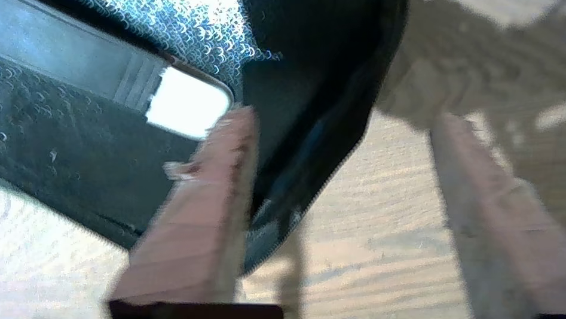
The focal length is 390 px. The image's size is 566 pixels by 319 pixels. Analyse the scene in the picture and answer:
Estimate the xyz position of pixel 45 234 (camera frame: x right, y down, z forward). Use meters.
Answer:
(-0.237, 0.075, 0.405)

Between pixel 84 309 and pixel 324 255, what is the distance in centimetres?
28.4

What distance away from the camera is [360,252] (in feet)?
1.335

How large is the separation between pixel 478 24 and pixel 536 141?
0.128 m

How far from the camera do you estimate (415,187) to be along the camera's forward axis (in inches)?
14.23

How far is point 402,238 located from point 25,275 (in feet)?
1.319

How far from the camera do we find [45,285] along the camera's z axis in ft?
1.451

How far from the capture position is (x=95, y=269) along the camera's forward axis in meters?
0.429

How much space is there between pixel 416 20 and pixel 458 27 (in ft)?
0.114

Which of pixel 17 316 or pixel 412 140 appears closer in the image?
pixel 412 140

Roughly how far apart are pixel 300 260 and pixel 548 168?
0.262 metres

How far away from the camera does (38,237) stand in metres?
0.407

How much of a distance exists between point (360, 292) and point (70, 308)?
332 millimetres

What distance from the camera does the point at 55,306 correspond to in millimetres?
459

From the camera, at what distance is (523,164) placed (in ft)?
1.133

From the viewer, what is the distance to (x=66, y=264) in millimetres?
425

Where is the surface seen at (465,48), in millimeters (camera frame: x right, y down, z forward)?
(145, -88, 292)

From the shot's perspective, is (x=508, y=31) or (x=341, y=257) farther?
(x=341, y=257)

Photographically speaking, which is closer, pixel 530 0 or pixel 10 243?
pixel 530 0

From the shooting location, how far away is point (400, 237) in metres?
0.394

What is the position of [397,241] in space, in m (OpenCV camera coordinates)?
(0.120, 0.085, 0.397)
